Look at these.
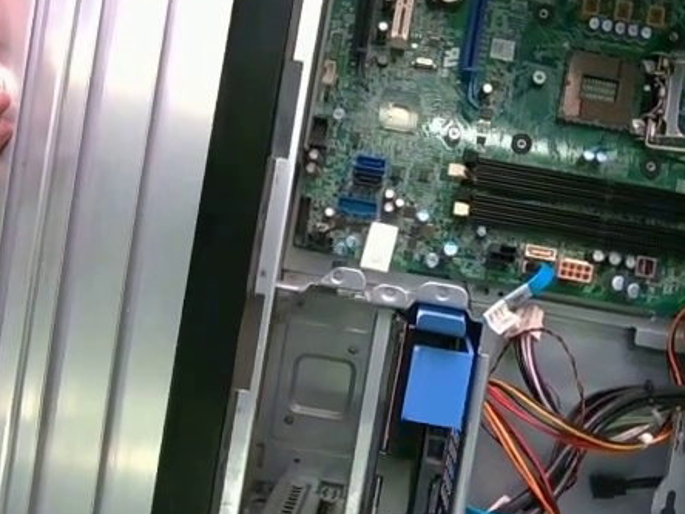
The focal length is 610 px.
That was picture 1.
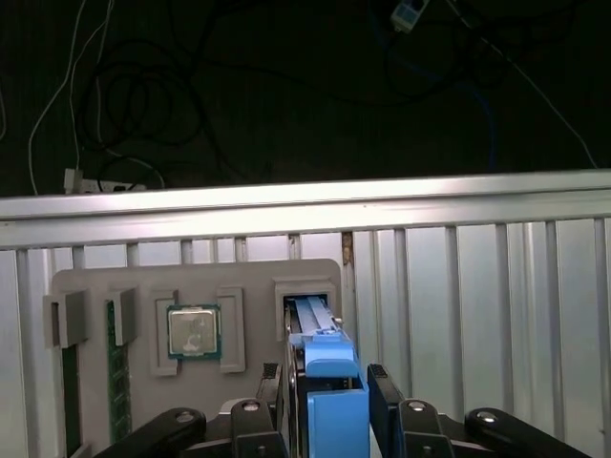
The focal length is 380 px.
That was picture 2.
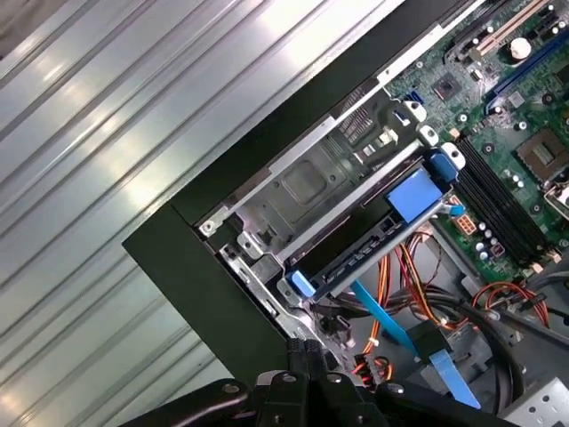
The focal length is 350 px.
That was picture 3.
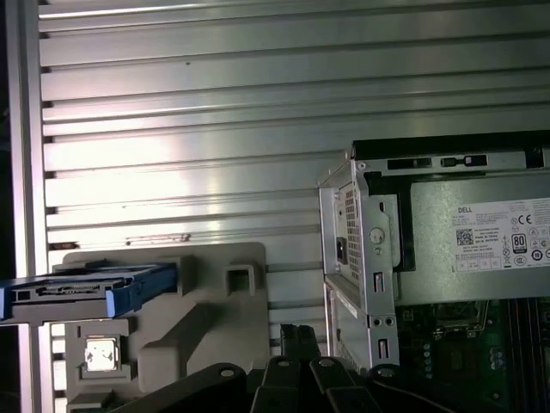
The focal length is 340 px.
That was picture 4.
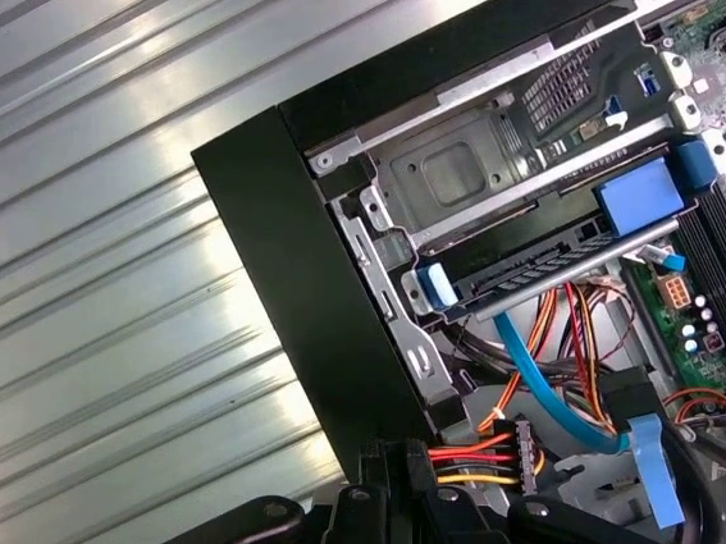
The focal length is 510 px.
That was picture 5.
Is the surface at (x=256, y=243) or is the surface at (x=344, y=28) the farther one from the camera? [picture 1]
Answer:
The surface at (x=344, y=28).
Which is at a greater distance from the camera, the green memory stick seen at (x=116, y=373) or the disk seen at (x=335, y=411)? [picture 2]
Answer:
The green memory stick.
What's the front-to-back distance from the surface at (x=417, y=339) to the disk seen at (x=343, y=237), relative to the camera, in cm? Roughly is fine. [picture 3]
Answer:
5 cm.
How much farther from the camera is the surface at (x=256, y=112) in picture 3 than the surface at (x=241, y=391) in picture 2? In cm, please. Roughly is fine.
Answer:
9 cm.
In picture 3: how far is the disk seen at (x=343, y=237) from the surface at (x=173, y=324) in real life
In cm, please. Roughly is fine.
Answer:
24 cm.
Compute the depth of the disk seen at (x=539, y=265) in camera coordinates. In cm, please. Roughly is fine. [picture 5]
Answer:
20 cm.
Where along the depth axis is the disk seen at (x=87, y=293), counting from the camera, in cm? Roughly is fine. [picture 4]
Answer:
21 cm.
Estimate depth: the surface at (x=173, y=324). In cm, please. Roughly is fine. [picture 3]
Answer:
37 cm.
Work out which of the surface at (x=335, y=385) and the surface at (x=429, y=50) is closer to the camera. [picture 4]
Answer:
The surface at (x=335, y=385).
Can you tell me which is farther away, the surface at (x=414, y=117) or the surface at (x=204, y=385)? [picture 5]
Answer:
The surface at (x=204, y=385).
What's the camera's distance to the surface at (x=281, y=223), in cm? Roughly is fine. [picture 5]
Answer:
18 cm.
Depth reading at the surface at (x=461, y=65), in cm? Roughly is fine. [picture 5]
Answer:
17 cm.
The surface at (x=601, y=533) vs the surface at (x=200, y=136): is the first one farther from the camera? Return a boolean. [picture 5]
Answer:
False
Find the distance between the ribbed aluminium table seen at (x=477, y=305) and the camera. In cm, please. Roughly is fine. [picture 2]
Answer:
29 cm.
